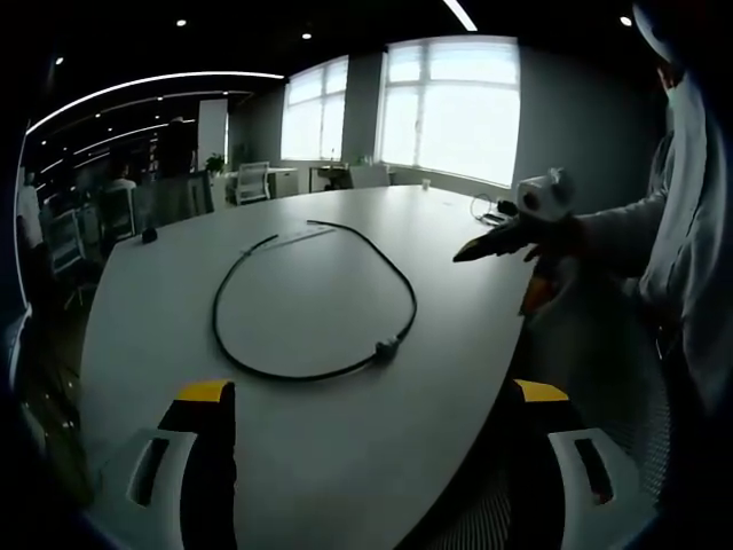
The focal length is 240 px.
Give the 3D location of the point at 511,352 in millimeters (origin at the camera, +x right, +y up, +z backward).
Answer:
(212, -114, -309)

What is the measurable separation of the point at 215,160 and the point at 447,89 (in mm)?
3617

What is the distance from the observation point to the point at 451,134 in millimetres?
2194

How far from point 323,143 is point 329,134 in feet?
0.70

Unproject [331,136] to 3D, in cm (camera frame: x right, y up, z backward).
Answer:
(-64.2, 228.2, -345.1)

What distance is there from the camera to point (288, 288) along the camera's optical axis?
424mm

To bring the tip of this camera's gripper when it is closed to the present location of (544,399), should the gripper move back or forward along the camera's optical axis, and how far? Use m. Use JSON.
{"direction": "back", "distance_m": 0.050}

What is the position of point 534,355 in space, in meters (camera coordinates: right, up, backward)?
(0.239, -0.116, -0.282)

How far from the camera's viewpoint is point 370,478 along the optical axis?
0.16 meters

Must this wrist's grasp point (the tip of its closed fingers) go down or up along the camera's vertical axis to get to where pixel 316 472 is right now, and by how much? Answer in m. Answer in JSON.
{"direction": "down", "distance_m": 0.114}

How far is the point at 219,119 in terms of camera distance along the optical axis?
4523mm

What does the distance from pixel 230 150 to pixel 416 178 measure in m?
6.69

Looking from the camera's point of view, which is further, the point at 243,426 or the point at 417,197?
the point at 417,197

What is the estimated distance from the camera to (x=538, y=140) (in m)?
1.53

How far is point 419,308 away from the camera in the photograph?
40.0 cm

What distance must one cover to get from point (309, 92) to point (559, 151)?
421.1 centimetres

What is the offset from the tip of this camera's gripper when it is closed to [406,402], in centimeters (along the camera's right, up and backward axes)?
(3.5, -7.9, -12.1)

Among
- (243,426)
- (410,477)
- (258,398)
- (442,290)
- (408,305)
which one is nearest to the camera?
(410,477)

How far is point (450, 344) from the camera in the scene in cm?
32.4

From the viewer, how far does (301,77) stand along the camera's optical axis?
3.51 metres

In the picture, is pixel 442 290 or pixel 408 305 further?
pixel 442 290

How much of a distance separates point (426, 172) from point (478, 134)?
2.484 ft

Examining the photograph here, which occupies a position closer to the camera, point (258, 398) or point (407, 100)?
point (258, 398)

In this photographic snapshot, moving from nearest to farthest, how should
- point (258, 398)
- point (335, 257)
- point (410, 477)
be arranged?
point (410, 477), point (258, 398), point (335, 257)

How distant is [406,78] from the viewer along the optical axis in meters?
2.26

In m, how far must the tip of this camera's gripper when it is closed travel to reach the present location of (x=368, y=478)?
0.13

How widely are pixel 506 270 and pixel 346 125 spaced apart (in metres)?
3.45
